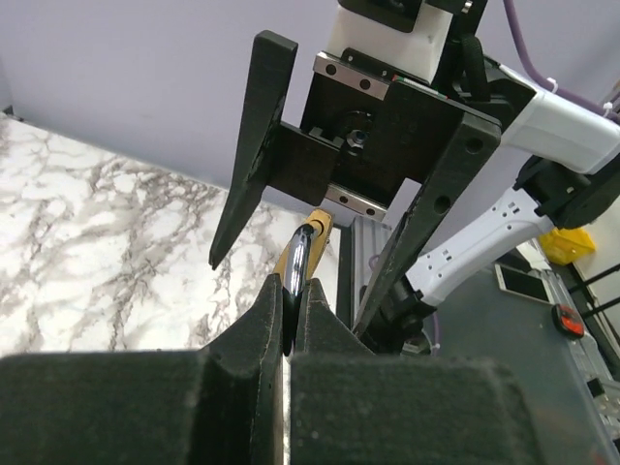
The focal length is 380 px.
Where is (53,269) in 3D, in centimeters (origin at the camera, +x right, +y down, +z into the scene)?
(-37.4, 4.7, 54.2)

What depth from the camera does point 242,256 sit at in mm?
684

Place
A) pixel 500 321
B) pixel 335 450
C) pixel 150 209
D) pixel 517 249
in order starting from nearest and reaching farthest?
1. pixel 335 450
2. pixel 150 209
3. pixel 500 321
4. pixel 517 249

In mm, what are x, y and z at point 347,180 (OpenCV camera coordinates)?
(23, -38, 256)

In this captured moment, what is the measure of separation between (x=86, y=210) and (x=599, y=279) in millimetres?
2960

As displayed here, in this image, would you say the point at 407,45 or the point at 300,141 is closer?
the point at 407,45

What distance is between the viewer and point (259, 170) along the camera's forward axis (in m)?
0.22

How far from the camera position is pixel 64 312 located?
0.51 m

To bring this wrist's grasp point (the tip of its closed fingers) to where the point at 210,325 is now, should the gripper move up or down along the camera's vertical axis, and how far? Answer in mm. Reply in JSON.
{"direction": "down", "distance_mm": 114}

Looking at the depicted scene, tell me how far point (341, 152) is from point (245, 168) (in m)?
0.07

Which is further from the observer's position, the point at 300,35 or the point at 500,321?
the point at 500,321

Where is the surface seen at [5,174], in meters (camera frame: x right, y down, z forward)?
(-0.513, -0.104, 0.626)

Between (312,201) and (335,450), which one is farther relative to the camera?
(312,201)

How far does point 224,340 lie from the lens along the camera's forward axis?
8.5cm

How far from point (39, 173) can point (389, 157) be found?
680mm

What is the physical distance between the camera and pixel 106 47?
66.7 centimetres

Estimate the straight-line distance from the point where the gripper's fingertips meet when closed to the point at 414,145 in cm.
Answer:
11.0

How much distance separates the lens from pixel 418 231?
198mm

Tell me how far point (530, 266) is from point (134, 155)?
0.97 metres

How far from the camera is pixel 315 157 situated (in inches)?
9.25

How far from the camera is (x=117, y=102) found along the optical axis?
0.73 meters

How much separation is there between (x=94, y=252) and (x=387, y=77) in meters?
0.55

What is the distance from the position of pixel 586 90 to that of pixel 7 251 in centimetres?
94.6

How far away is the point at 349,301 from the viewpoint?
27.50 inches

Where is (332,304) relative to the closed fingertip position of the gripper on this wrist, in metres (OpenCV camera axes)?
(0.042, 0.102, 0.531)

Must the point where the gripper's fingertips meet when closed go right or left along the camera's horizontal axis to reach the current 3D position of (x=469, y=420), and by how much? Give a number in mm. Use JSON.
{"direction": "right", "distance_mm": 19}

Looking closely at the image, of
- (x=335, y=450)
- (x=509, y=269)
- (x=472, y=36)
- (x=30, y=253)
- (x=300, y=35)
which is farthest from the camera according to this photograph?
(x=509, y=269)
